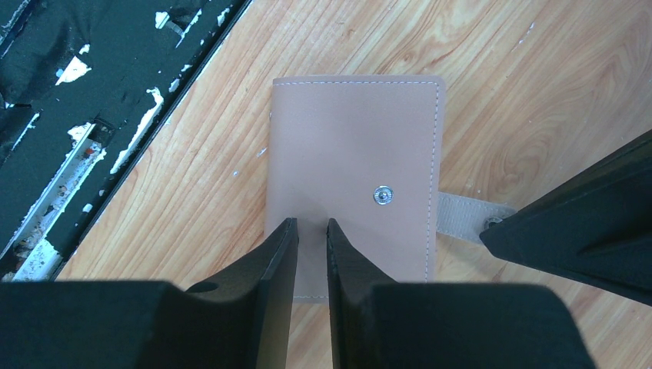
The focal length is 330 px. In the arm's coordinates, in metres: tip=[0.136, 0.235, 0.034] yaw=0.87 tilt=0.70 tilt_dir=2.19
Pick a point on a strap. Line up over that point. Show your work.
Strap: pixel (461, 211)
Where the gripper would land: (308, 222)
Offset right in the image: about 0.077 m
Offset up in the image: about 0.001 m
Image right, in the arm's axes = (cos(yaw), sin(yaw)) = (cos(0.87), sin(0.87)) = (0.645, 0.764)
Image up, in the arm's axes = (-sin(yaw), cos(yaw)) = (-0.764, 0.645)
Move = offset right * image right + offset up * image up = 0.077 * (0.645, 0.764) + 0.001 * (-0.764, 0.645) = (0.049, 0.059) m
Target = tip + move = (0.136, 0.235) + (0.049, 0.059) = (0.185, 0.294) m
Distance to move = sqrt(0.049^2 + 0.059^2) = 0.077 m
Lined up already (within 0.02 m)? 0.077 >= 0.02, so no
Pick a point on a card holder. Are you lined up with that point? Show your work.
Card holder: pixel (354, 138)
Where the gripper would land: (308, 222)
Offset right in the image: about 0.022 m
Offset up in the image: about 0.038 m
Image right, in the arm's axes = (cos(yaw), sin(yaw)) = (cos(0.87), sin(0.87)) = (0.645, 0.764)
Image up, in the arm's axes = (-sin(yaw), cos(yaw)) = (-0.764, 0.645)
Move = offset right * image right + offset up * image up = 0.022 * (0.645, 0.764) + 0.038 * (-0.764, 0.645) = (-0.015, 0.041) m
Target = tip + move = (0.136, 0.235) + (-0.015, 0.041) = (0.121, 0.276) m
Distance to move = sqrt((-0.015)^2 + 0.041^2) = 0.044 m
Lined up (within 0.02 m)? 0.044 >= 0.02, so no
